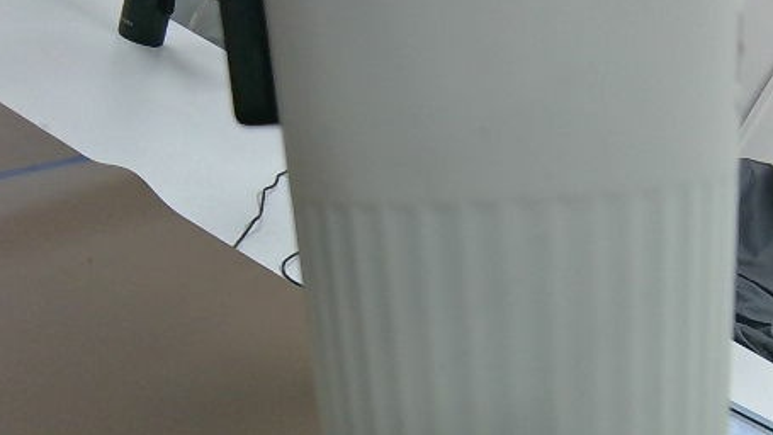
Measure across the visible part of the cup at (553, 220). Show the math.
True span: about 8.7 cm
Opposite edges: (296, 220), (733, 220)
Span in the image = 733 - 296 = 437 px
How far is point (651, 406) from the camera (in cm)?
15.2
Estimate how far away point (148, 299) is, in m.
0.575
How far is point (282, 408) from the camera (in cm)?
53.9
